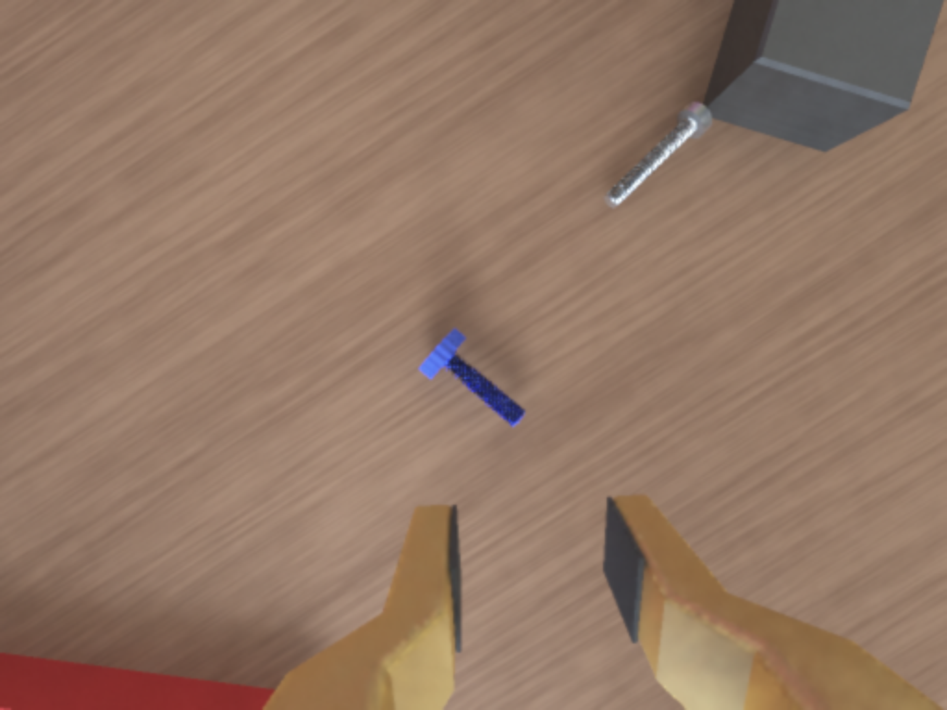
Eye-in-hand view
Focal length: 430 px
### how much left or right till im lined up with the bolt at pixel 687,126
right by 66 mm

### How much do the fingers need to go left or right to get in line with the bolt at pixel 470,378?
left by 10 mm

### Please estimate the fingertips' distance from the point at 200,381.
141 mm

### Would the jaws have to travel up or down in the wrist-cam image to be aimed directly at the point at 483,672?
down

### how much further forward from the gripper tips to the bolt at pixel 687,126
99 mm

